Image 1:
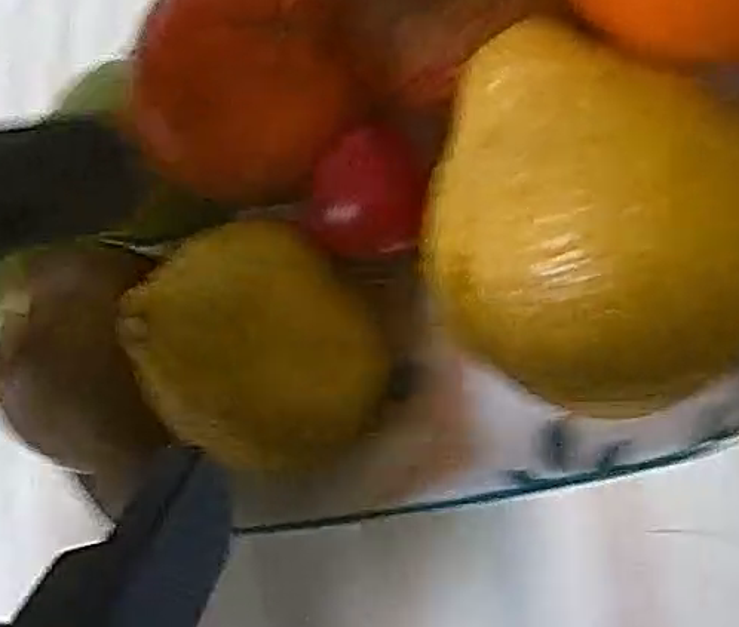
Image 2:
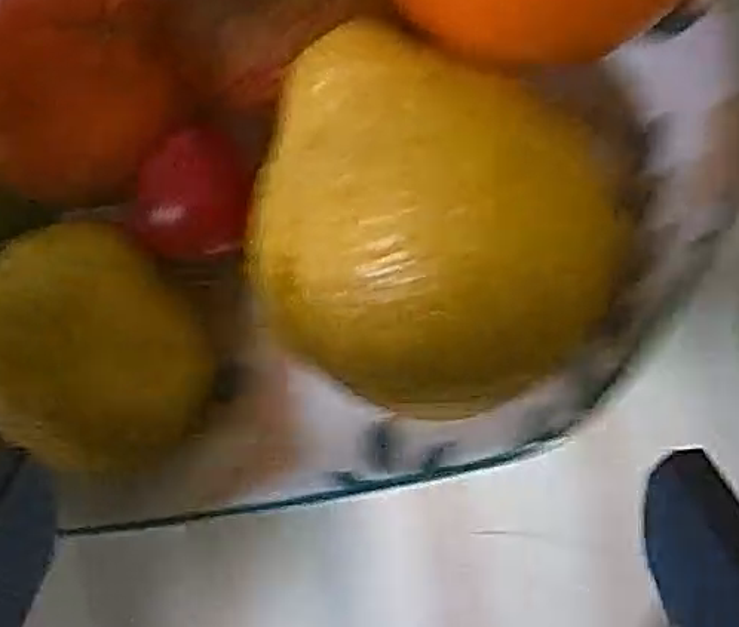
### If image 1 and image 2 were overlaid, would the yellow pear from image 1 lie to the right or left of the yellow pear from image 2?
right

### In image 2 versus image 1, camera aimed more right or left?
right

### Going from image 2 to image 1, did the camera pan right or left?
left

